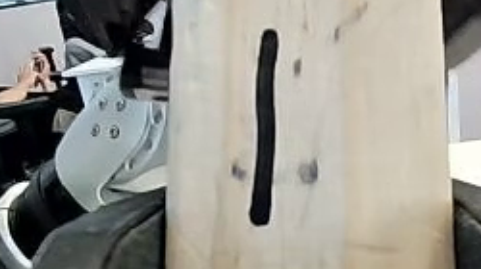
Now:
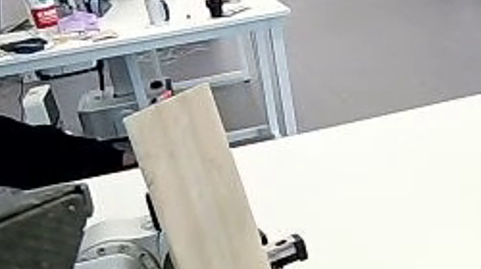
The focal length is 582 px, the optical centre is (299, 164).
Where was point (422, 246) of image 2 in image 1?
out of view
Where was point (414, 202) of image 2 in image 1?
out of view
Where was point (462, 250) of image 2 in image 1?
out of view
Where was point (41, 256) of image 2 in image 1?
on the gripper
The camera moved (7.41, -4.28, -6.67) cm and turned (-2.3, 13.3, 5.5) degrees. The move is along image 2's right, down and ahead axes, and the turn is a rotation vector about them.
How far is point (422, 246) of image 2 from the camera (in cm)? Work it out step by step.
Same point in image 1: out of view, so can't triangulate
Estimated depth ≈ 58.1 cm
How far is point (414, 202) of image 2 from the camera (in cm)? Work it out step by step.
Same point in image 1: out of view, so can't triangulate
Estimated depth ≈ 66.0 cm
